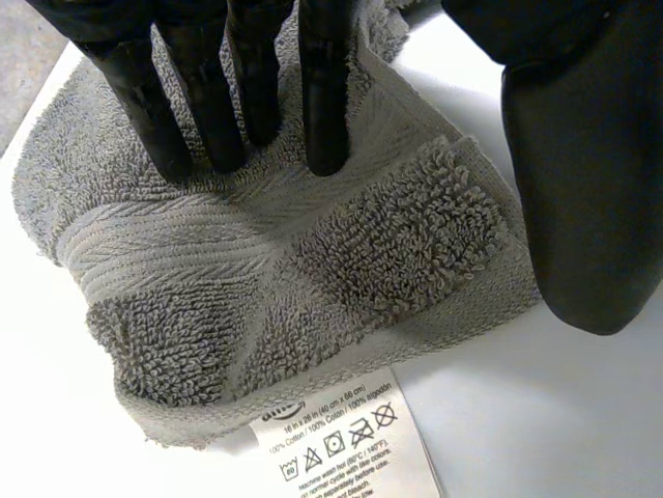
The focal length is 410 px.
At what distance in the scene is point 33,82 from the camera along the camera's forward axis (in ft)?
2.03

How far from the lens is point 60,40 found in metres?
0.63

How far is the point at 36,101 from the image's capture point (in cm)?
61.4

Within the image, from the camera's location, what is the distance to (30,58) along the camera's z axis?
1.998ft

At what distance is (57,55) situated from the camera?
2.063 ft

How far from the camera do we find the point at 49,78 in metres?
0.62
